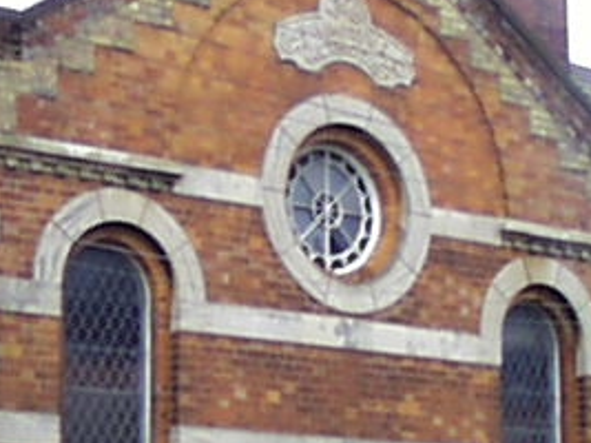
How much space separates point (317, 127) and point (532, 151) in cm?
286

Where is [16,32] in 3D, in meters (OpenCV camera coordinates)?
(-2.34, -1.59, 18.08)

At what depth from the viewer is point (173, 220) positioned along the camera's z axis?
61.8ft

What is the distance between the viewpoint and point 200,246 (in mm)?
19002

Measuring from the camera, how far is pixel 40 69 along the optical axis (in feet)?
59.7

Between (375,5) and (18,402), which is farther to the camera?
(375,5)

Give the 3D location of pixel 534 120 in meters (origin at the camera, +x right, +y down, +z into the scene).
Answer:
(2.43, -1.02, 22.01)

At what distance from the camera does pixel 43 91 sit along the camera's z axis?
18.2m

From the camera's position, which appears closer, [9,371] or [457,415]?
[9,371]

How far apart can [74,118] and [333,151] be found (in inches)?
125

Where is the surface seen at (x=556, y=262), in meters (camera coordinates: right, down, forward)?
(2.65, 0.42, 21.87)

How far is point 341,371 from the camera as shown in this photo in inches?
781

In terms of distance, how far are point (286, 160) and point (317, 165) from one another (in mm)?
739

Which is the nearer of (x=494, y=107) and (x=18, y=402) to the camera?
(x=18, y=402)

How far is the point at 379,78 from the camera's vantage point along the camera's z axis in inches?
817

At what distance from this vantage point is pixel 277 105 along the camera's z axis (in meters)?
19.9

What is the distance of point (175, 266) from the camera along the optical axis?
1877cm

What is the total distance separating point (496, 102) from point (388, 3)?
160 cm

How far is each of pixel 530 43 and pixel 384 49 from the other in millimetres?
1863

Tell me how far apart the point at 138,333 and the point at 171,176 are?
4.62 feet

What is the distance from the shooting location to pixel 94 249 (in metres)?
18.6
